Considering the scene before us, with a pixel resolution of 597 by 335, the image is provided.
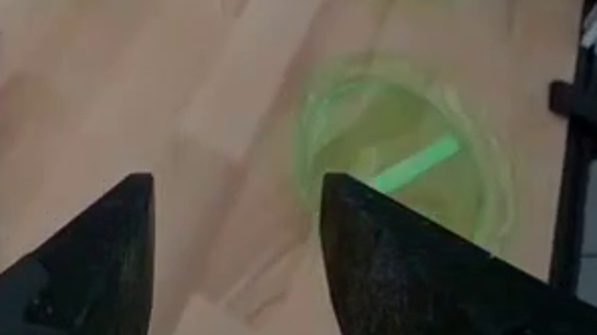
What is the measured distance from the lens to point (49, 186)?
325 mm

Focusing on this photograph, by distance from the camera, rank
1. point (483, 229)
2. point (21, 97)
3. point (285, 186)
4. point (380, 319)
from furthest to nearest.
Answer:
point (483, 229) → point (285, 186) → point (21, 97) → point (380, 319)

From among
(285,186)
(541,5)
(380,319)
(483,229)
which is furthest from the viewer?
(541,5)

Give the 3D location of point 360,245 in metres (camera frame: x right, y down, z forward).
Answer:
(0.008, 0.010, 0.092)

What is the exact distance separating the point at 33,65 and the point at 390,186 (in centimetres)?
22.7

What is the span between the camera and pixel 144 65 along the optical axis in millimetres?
376

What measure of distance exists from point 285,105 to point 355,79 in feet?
0.20

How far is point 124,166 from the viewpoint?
0.35m

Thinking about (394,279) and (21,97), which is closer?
(394,279)

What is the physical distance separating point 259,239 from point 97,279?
0.994 ft

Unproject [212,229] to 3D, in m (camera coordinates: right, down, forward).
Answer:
(-0.047, 0.033, 0.359)

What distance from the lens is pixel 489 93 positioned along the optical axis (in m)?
0.49

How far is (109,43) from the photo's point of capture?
371 mm

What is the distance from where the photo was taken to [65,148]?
0.34m

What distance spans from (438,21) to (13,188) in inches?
12.97

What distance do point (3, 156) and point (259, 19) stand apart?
190 millimetres

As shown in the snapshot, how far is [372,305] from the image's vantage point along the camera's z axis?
90mm

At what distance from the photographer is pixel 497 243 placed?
0.44 metres

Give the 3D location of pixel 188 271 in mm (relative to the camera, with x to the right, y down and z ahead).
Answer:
(-58, 54, 344)

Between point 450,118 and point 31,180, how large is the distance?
28.2 centimetres

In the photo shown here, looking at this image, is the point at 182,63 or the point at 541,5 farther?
the point at 541,5

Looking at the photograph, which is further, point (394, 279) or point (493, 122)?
point (493, 122)

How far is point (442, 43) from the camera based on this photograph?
19.36 inches
